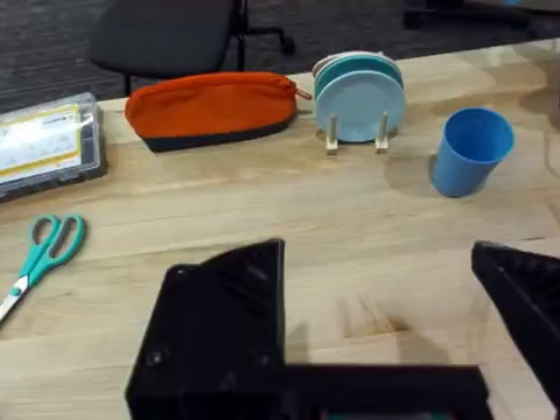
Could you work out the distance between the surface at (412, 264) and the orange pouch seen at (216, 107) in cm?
32.7 centimeters
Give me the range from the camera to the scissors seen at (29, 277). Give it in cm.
55.2 centimeters
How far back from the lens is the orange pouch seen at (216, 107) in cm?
57.6 centimeters
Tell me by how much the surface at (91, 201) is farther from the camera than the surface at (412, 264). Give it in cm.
8.4 centimeters
